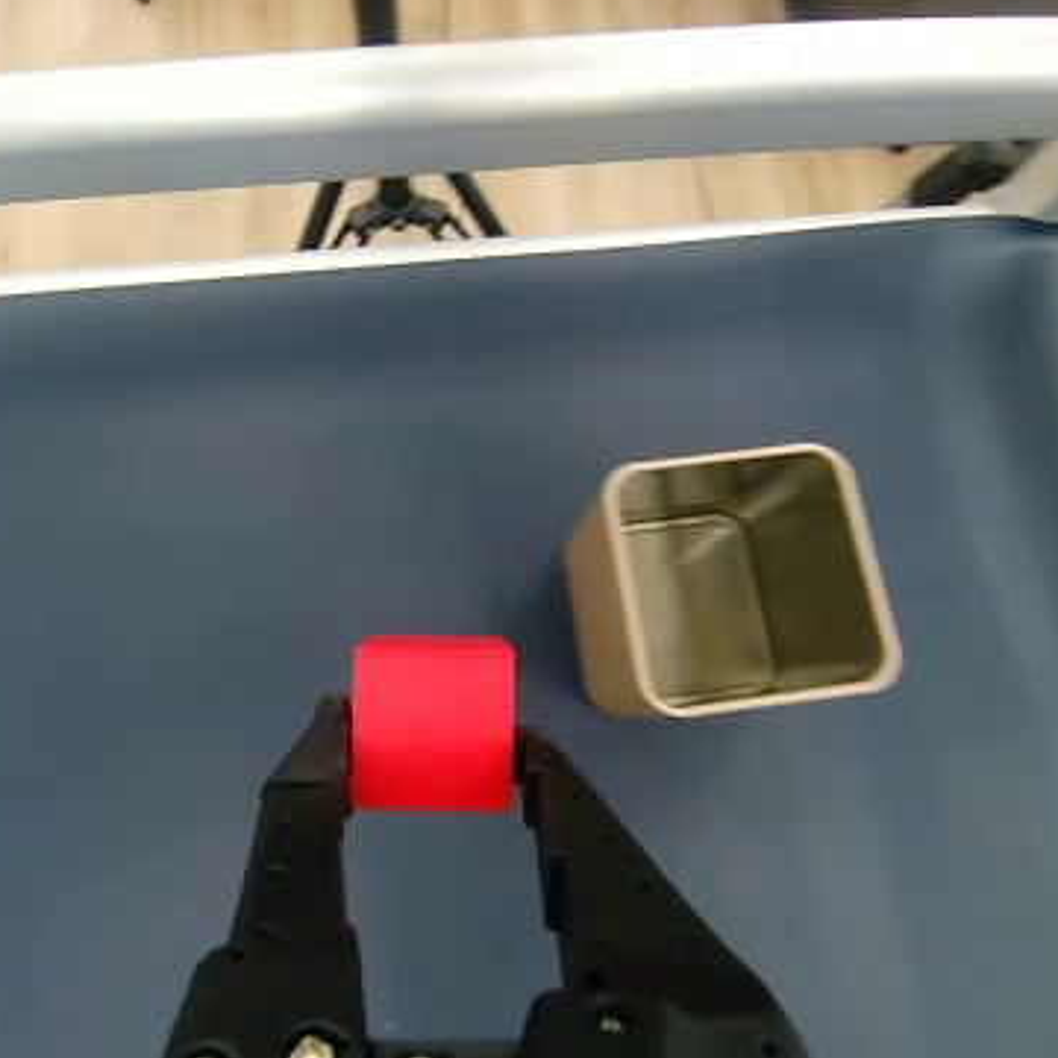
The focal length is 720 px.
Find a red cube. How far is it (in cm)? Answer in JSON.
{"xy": [430, 724], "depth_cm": 14.0}
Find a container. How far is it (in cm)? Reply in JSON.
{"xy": [736, 580], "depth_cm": 28.8}
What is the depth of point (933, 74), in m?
0.242
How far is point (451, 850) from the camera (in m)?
0.271
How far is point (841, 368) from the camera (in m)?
0.307
